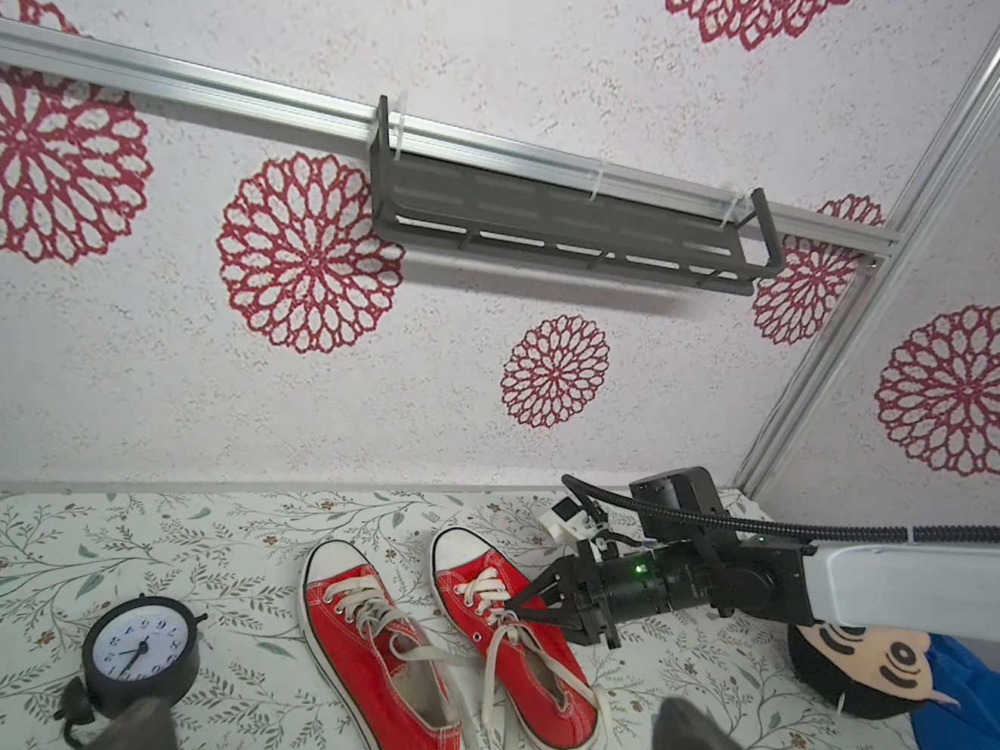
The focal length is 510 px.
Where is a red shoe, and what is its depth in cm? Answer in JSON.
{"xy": [376, 657], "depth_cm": 43.6}
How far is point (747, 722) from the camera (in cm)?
50.4
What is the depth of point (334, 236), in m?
0.552
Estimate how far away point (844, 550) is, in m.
0.361
